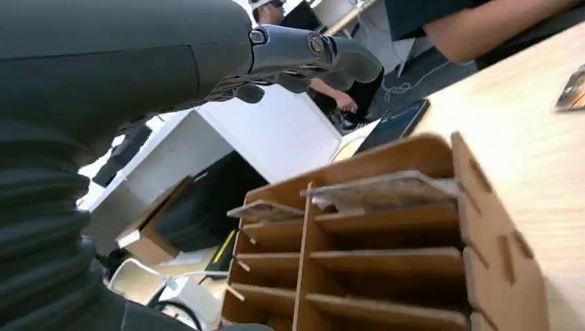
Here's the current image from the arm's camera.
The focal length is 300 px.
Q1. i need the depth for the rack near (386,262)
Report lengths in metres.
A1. 0.152 m.

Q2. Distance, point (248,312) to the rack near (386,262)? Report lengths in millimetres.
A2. 148 mm.

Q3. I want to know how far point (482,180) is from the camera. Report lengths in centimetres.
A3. 14.6 cm.

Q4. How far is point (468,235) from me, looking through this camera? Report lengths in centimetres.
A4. 11.5 cm.

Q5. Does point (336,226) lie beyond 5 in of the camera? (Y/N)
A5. Y.

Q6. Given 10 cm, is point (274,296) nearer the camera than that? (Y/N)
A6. N.

